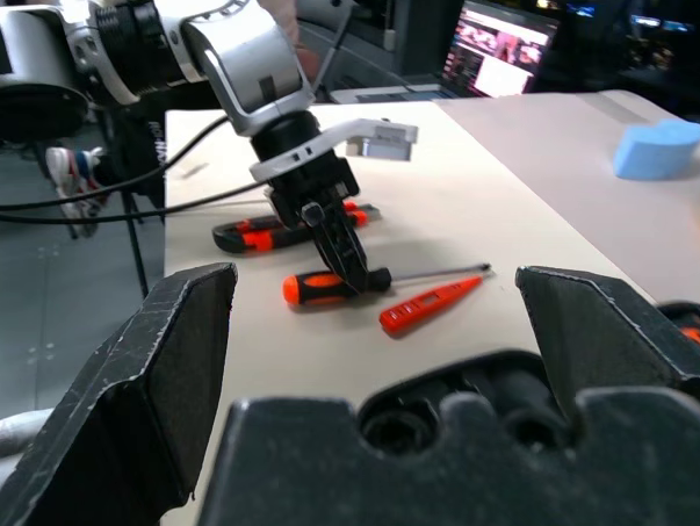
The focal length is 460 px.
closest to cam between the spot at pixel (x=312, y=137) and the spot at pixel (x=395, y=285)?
The spot at pixel (x=312, y=137).

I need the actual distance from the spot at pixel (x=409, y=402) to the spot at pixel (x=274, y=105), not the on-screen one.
20.3 cm.

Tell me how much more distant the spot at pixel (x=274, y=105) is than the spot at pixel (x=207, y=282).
21.2 cm.

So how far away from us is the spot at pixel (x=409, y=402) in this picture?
25.9 cm.

